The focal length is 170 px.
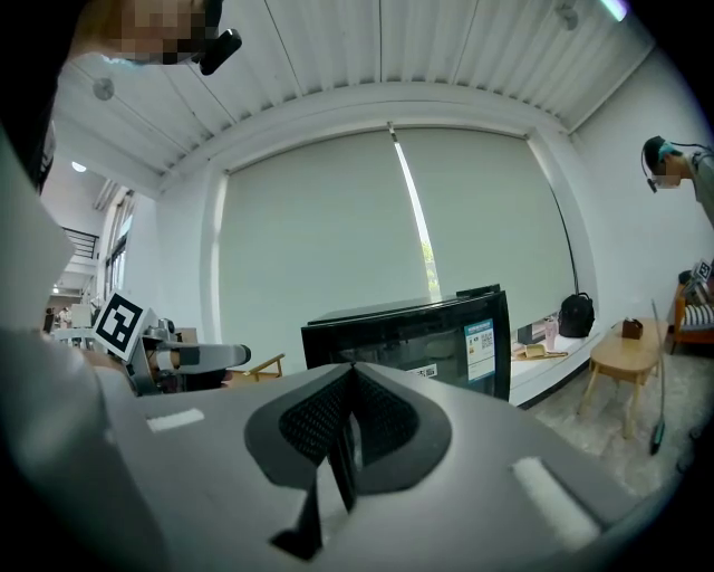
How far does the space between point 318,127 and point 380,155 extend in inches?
27.64

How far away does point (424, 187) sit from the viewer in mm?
1235

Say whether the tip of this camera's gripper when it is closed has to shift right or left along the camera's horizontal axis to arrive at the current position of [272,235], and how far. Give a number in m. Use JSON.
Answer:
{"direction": "left", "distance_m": 0.683}

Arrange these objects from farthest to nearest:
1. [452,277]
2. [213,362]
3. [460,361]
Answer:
[452,277], [460,361], [213,362]

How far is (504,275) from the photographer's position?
1.11 m

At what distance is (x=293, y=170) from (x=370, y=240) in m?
1.03

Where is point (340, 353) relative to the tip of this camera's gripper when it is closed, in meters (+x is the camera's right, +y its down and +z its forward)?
(-0.016, 0.068, 0.168)

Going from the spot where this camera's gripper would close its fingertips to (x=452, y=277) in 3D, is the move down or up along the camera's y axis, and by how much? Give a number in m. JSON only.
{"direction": "up", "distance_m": 0.088}

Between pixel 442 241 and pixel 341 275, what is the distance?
0.80 meters

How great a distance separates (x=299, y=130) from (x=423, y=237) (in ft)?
5.20

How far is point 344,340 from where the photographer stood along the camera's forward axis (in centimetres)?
27.6

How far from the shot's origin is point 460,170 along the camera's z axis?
1.23 m

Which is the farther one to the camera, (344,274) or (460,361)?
(344,274)

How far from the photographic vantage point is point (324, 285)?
1235 mm

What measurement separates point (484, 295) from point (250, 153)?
7.457 ft

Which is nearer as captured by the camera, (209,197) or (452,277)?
(452,277)

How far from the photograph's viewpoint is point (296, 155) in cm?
139.4

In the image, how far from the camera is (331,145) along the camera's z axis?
136.3cm

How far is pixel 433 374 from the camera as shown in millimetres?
271

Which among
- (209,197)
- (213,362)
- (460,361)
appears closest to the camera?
(213,362)

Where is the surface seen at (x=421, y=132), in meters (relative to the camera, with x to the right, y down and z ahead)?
(0.670, -1.501, 1.297)

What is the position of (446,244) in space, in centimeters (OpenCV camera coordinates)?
(70.3, -29.0, 117.4)

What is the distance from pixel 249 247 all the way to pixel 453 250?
1.70 meters

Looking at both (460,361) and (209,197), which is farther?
(209,197)

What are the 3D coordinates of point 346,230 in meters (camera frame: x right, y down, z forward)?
(-0.060, -0.394, 1.256)

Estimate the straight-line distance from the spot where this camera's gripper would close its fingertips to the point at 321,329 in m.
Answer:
0.18

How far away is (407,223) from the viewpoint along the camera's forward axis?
1217 mm
